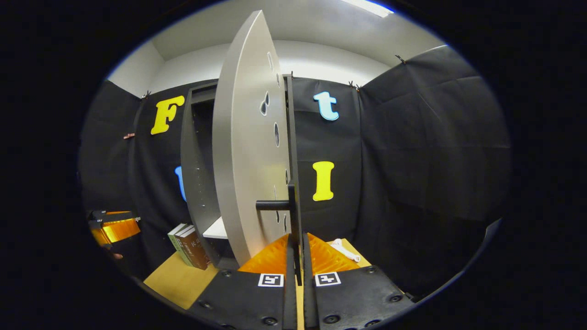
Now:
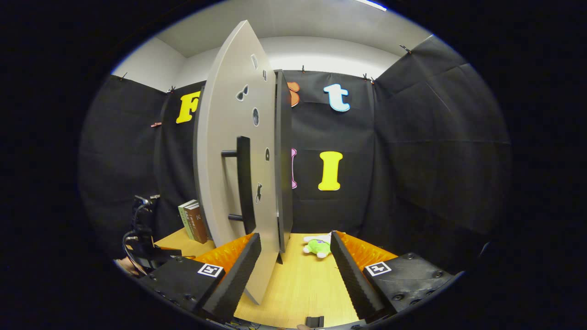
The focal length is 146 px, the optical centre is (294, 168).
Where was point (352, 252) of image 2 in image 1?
on the gripper
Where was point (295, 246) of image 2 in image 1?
hidden
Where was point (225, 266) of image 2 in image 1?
on the gripper
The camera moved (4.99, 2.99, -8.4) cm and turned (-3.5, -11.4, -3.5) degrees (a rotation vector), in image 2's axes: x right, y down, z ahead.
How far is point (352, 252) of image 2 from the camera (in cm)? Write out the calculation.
Match in image 1: it moves with the camera, so can't triangulate
Estimated depth ≈ 9.6 cm
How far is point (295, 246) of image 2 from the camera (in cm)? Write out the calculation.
Match in image 1: hidden, so can't triangulate
Estimated depth ≈ 67.1 cm
